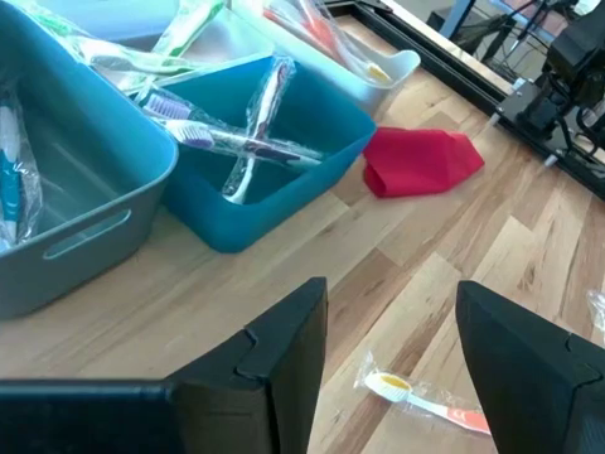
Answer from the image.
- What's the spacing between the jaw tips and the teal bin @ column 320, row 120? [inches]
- 13.0 inches
